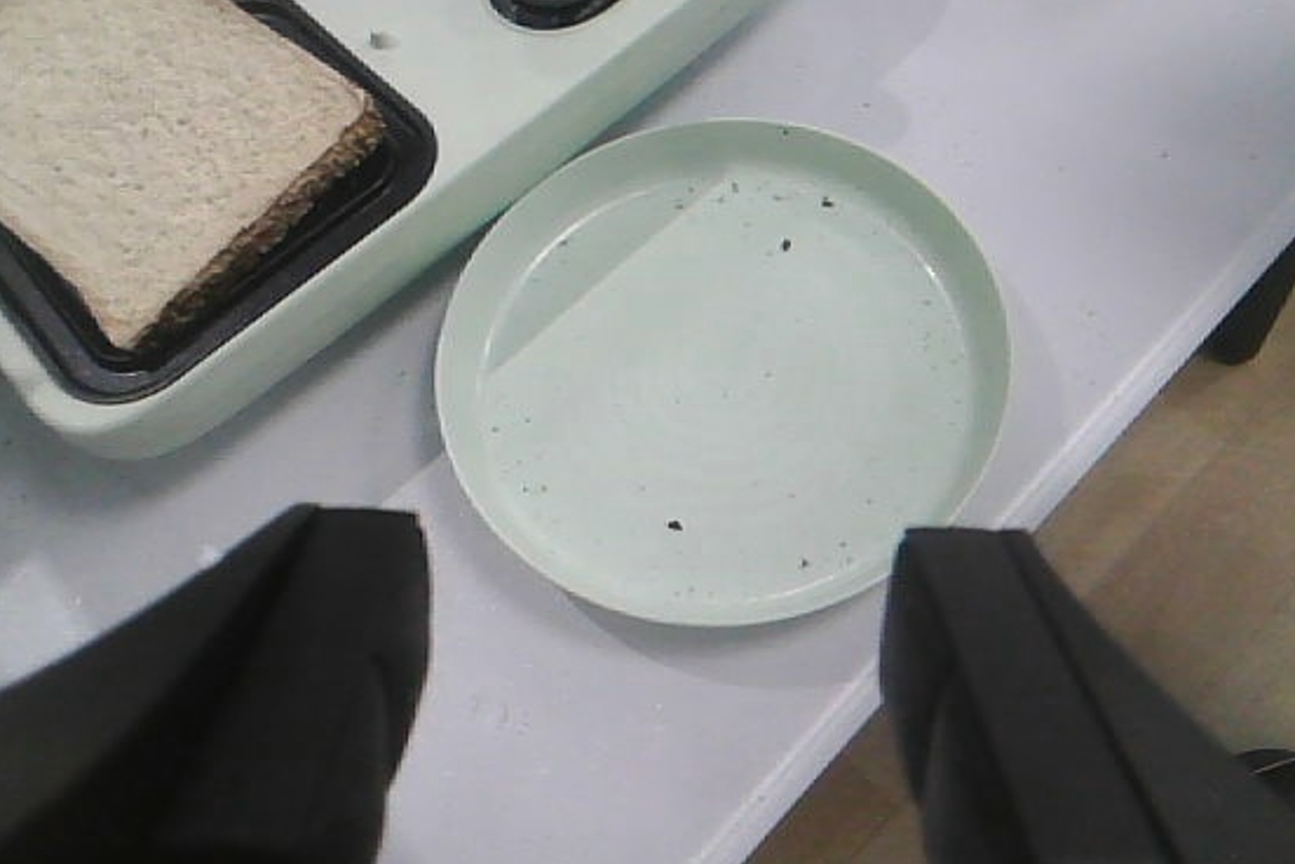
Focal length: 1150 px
The real width of the green plate is roughly 18.2 cm.
